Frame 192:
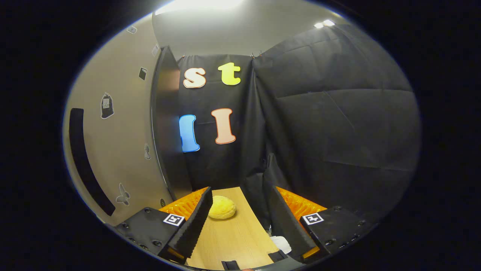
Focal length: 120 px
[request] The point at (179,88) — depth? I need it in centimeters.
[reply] Approximately 77.5 centimeters.
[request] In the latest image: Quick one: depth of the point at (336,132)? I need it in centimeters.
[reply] 41.3 centimeters.
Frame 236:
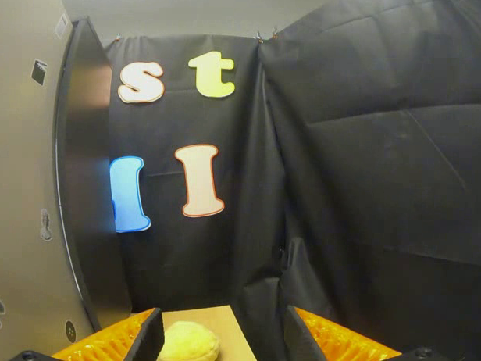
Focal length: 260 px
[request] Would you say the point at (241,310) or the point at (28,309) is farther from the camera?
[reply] It would be the point at (241,310).
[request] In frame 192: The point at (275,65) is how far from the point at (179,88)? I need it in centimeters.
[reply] Looks like 73.5 centimeters.
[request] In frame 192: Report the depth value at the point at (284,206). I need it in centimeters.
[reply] I'd estimate 9.0 centimeters.
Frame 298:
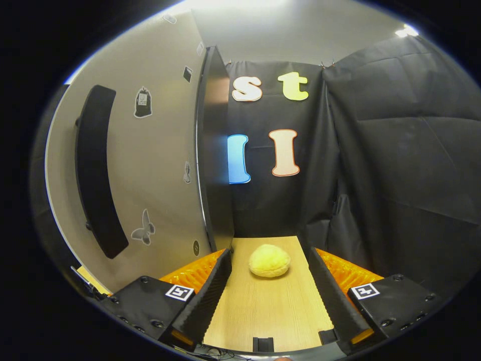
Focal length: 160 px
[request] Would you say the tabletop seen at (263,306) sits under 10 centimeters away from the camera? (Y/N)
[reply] N
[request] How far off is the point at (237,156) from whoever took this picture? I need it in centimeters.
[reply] Estimated at 85.6 centimeters.
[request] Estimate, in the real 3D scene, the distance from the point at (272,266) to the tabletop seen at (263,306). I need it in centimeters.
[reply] Close to 16.7 centimeters.
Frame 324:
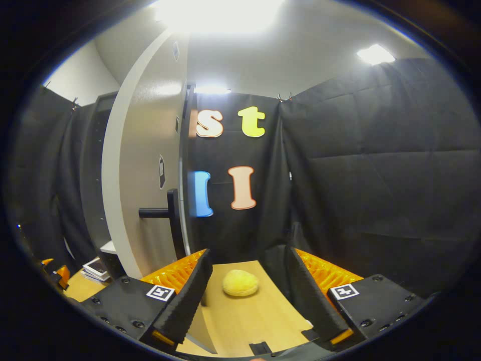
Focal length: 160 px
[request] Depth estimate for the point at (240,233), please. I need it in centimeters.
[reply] 97.1 centimeters, roughly.
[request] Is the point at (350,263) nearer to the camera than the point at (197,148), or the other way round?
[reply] Should be the point at (350,263).
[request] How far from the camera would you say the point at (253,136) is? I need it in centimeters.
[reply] Approximately 103.8 centimeters.
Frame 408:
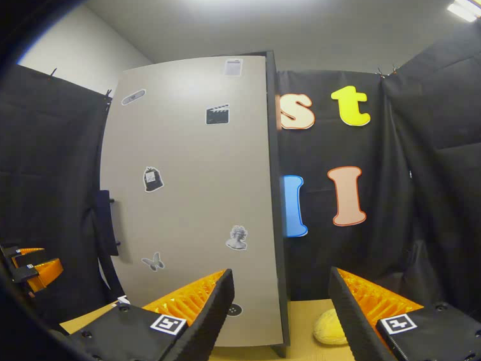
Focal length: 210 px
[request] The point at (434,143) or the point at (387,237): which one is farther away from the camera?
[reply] I think the point at (387,237).
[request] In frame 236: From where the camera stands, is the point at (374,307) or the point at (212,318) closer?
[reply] Pretty sure it's the point at (374,307).
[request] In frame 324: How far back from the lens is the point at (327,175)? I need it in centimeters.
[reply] It's 71.8 centimeters away.
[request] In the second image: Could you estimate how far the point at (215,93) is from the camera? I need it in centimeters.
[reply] Roughly 96.4 centimeters.
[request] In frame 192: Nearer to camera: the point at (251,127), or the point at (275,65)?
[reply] The point at (275,65), it seems.
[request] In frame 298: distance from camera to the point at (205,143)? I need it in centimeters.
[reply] Close to 38.2 centimeters.
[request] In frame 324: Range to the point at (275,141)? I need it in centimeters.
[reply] 106.9 centimeters, roughly.
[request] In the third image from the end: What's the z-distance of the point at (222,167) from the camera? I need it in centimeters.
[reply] The camera is 56.4 centimeters from the point at (222,167).
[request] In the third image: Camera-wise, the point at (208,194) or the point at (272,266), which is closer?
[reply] The point at (208,194) is closer to the camera.
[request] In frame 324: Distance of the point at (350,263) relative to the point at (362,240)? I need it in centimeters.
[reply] roughly 15.1 centimeters
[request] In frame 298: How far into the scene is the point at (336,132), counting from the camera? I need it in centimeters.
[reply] The point at (336,132) sits about 75.8 centimeters away.
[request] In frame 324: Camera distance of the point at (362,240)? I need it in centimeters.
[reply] I'd say 50.5 centimeters.
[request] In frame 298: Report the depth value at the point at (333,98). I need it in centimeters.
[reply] About 71.1 centimeters from the camera.
